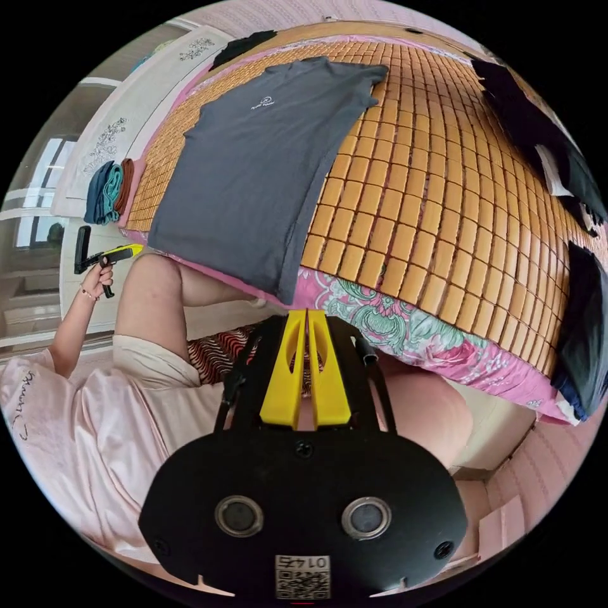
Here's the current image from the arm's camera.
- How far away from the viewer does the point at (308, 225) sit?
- 0.217 m
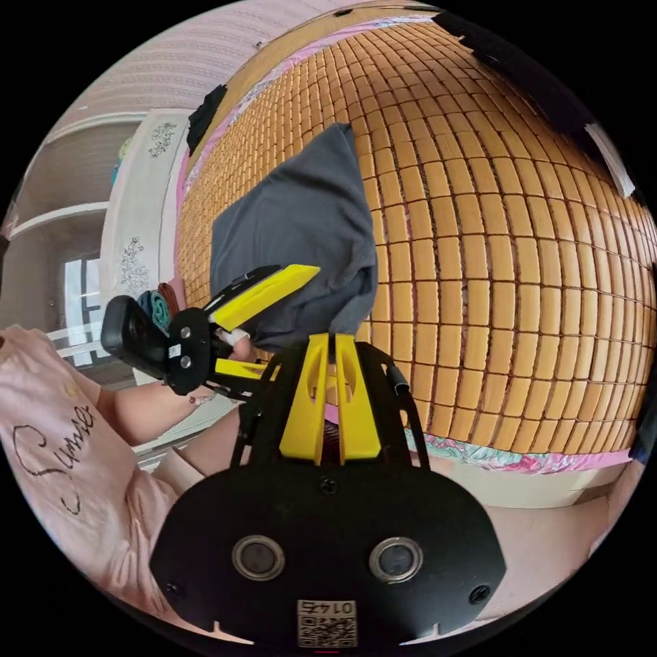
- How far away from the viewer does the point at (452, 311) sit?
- 0.158 m
